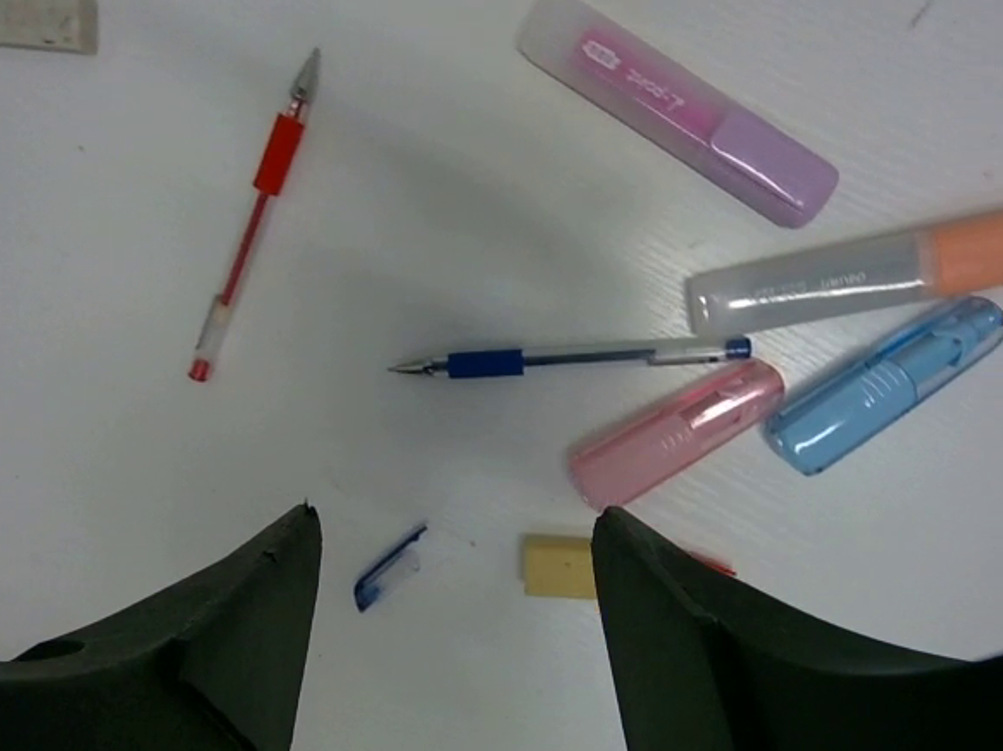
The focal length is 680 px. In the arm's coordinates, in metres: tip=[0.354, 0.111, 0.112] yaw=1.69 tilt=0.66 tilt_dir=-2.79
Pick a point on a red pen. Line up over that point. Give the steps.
Red pen: pixel (286, 136)
Where the gripper would land: (515, 406)
Error right in the image ≈ -0.086 m
Error up in the image ≈ 0.103 m
Image right, in the arm's axes = (cos(yaw), sin(yaw)) = (cos(1.69), sin(1.69)) = (-0.119, 0.993)
Image up, in the arm's axes = (-sin(yaw), cos(yaw)) = (-0.993, -0.119)
Move = error right × image right + error up × image up = -0.086 × (-0.119, 0.993) + 0.103 × (-0.993, -0.119) = (-0.092, -0.098) m
Goal = tip + move = (0.354, 0.111) + (-0.092, -0.098) = (0.262, 0.013) m
Length of the move = √((-0.092)² + (-0.098)²) = 0.134 m
Lined up already (within 0.02 m)? 0.134 ≥ 0.02, so no
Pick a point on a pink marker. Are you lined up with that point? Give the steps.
Pink marker: pixel (573, 42)
Where the gripper would land: (515, 406)
Error right in the image ≈ 0.020 m
Error up in the image ≈ 0.131 m
Image right, in the arm's axes = (cos(yaw), sin(yaw)) = (cos(1.69), sin(1.69)) = (-0.119, 0.993)
Image up, in the arm's axes = (-sin(yaw), cos(yaw)) = (-0.993, -0.119)
Move = error right × image right + error up × image up = 0.020 × (-0.119, 0.993) + 0.131 × (-0.993, -0.119) = (-0.132, 0.004) m
Goal = tip + move = (0.354, 0.111) + (-0.132, 0.004) = (0.222, 0.115) m
Length of the move = √((-0.132)² + 0.004²) = 0.132 m
Lined up (within 0.02 m)? 0.132 ≥ 0.02, so no
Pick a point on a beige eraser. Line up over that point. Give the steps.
Beige eraser: pixel (557, 569)
Where the gripper would land: (515, 406)
Error right in the image ≈ 0.018 m
Error up in the image ≈ -0.066 m
Image right, in the arm's axes = (cos(yaw), sin(yaw)) = (cos(1.69), sin(1.69)) = (-0.119, 0.993)
Image up, in the arm's axes = (-sin(yaw), cos(yaw)) = (-0.993, -0.119)
Move = error right × image right + error up × image up = 0.018 × (-0.119, 0.993) + (-0.066) × (-0.993, -0.119) = (0.063, 0.026) m
Goal = tip + move = (0.354, 0.111) + (0.063, 0.026) = (0.417, 0.137) m
Length of the move = √(0.063² + 0.026²) = 0.068 m
Lined up already (within 0.02 m)? 0.068 ≥ 0.02, so no
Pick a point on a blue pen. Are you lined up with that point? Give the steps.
Blue pen: pixel (853, 405)
Where the gripper would land: (515, 406)
Error right in the image ≈ 0.123 m
Error up in the image ≈ 0.005 m
Image right, in the arm's axes = (cos(yaw), sin(yaw)) = (cos(1.69), sin(1.69)) = (-0.119, 0.993)
Image up, in the arm's axes = (-sin(yaw), cos(yaw)) = (-0.993, -0.119)
Move = error right × image right + error up × image up = 0.123 × (-0.119, 0.993) + 0.005 × (-0.993, -0.119) = (-0.020, 0.122) m
Goal = tip + move = (0.354, 0.111) + (-0.020, 0.122) = (0.334, 0.233) m
Length of the move = √((-0.020)² + 0.122²) = 0.124 m
Lined up (within 0.02 m)? 0.124 ≥ 0.02, so no
